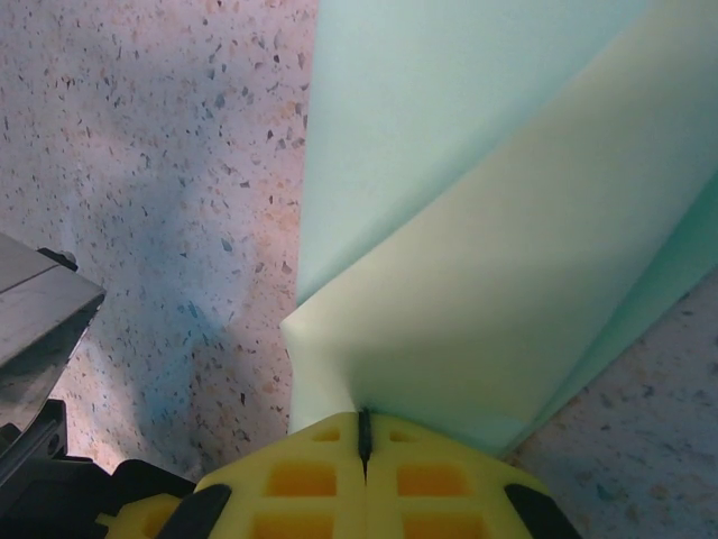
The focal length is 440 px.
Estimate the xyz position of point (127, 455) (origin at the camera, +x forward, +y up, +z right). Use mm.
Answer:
(173, -72, -93)

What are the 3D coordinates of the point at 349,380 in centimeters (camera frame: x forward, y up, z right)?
(9.3, -2.2, -0.2)

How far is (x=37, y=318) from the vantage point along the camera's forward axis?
0.071 m

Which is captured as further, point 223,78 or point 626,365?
point 223,78

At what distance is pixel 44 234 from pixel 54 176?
2.9cm

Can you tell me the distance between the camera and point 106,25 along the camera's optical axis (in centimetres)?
12.7

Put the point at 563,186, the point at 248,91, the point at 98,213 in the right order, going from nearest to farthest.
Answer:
the point at 563,186
the point at 248,91
the point at 98,213

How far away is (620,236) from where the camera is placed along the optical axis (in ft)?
0.199

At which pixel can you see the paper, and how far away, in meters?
[449, 168], 0.074 meters

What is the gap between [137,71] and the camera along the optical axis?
0.122 metres

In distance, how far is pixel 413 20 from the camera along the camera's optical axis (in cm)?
7.4

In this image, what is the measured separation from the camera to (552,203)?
6.4 centimetres

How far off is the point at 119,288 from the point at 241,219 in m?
0.072

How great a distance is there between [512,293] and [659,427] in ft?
0.092

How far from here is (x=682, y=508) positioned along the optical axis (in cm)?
6.4

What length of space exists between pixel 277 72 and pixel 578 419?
0.287ft

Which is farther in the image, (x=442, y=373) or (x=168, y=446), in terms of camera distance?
(x=168, y=446)

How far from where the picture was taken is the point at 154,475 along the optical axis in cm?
12.1
